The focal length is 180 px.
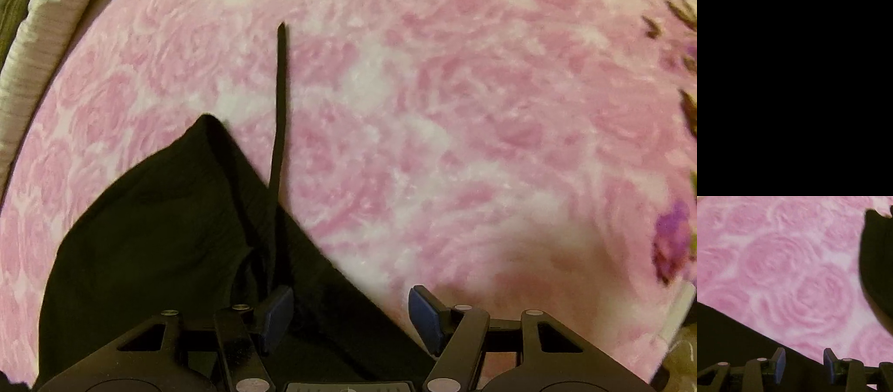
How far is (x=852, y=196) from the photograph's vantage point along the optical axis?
42.1cm

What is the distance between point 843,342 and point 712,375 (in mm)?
201

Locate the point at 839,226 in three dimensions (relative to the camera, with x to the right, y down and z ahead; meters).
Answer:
(0.092, -0.146, 0.357)

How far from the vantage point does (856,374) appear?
0.079m

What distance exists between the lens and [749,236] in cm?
33.7

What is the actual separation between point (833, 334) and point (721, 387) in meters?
0.203

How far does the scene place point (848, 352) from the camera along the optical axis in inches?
9.31

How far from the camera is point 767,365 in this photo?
98 millimetres

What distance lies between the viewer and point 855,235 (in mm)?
344

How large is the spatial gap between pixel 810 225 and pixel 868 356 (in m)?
0.277

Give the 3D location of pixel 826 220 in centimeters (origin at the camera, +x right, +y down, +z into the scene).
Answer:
(6.6, -16.4, 36.8)

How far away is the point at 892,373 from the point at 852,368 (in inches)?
0.87

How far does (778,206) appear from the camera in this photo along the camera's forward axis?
0.391 m

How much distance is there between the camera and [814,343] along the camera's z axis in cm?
24.3

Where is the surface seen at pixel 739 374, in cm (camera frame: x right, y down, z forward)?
(-3.0, 4.1, 8.4)

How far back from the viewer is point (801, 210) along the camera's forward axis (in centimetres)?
38.6
